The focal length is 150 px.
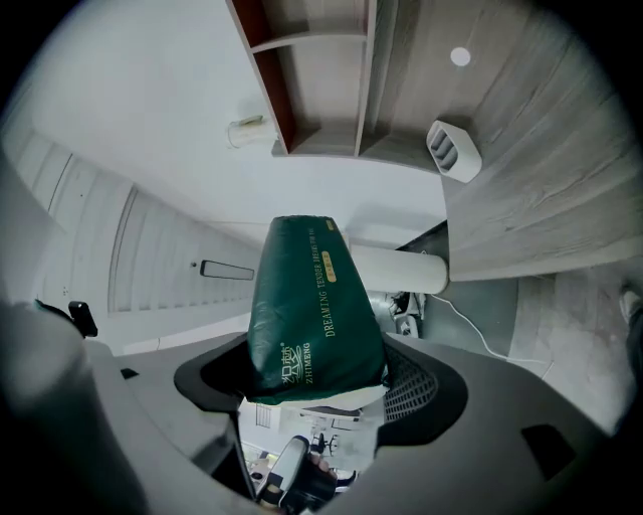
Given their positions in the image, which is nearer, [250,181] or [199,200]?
[250,181]

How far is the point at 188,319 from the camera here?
63.75 inches

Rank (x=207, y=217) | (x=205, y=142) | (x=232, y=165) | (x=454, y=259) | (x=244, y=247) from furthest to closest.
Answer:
(x=244, y=247) > (x=207, y=217) > (x=232, y=165) > (x=205, y=142) > (x=454, y=259)

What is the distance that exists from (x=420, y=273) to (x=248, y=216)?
1.566 metres

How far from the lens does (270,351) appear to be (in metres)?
0.076

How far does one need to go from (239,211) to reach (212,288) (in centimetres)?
162.3

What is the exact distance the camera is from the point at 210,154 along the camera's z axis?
553 mm

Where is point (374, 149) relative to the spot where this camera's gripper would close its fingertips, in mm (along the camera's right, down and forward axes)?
(171, -390, 291)

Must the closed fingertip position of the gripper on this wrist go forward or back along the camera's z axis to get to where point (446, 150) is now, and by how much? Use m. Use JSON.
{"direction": "forward", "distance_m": 0.192}

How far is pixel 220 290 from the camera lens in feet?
7.720

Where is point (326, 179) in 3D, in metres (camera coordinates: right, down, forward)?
(0.024, -0.406, 0.734)

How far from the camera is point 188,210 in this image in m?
1.343

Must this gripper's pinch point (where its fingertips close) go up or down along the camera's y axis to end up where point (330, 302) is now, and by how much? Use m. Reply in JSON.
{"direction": "up", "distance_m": 0.022}

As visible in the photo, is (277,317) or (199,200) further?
(199,200)

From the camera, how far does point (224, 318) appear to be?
7.980 ft

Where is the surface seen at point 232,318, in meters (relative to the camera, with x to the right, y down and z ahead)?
(-1.754, 1.199, 2.625)

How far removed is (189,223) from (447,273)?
2.744 m

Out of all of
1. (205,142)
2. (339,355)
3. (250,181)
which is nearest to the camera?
(339,355)

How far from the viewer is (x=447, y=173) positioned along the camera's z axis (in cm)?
32.3

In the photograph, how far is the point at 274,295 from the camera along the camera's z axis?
0.104 metres

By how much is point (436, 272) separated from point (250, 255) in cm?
332.8

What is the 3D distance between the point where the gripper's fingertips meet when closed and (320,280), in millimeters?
37

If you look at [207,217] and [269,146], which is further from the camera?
[207,217]

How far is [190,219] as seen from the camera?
5.199 feet

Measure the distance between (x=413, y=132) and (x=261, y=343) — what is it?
63.3 centimetres

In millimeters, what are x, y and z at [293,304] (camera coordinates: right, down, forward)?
(-19, 32, 100)

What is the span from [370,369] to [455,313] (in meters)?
1.094
